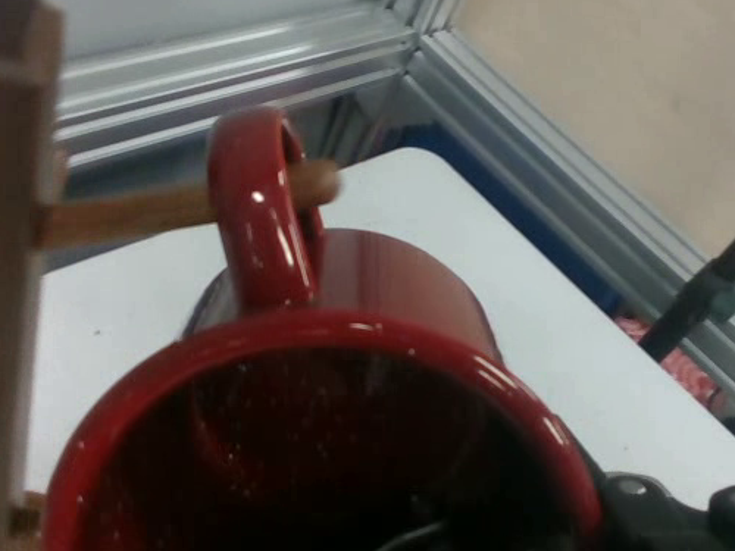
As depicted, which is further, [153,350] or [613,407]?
[613,407]

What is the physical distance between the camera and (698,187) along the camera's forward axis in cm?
84.7

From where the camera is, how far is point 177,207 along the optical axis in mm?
172

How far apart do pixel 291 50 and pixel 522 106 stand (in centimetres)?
24.0

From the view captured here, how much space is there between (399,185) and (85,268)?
254 millimetres

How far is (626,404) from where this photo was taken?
0.60 m

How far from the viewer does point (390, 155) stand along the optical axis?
0.70 metres

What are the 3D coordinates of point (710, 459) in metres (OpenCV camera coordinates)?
(0.231, 0.124, 0.596)

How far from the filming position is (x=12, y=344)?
0.19m

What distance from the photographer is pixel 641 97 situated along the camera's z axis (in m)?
0.86

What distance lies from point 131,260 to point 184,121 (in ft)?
0.90

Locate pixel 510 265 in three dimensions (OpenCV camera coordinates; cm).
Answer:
(10.7, -0.8, 66.4)

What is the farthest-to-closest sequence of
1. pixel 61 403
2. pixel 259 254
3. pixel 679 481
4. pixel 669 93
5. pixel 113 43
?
pixel 669 93 → pixel 113 43 → pixel 679 481 → pixel 61 403 → pixel 259 254

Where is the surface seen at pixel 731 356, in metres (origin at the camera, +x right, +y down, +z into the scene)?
(0.332, 0.074, 0.810)

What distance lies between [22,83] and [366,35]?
0.78 meters

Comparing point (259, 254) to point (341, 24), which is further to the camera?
point (341, 24)

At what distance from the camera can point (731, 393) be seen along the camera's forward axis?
823 millimetres

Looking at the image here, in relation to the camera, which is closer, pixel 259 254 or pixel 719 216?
pixel 259 254

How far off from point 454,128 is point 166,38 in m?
0.31

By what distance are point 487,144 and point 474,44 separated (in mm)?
114

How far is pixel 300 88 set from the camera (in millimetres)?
865

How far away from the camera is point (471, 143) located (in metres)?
0.92

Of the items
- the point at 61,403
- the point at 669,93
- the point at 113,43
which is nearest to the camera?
the point at 61,403
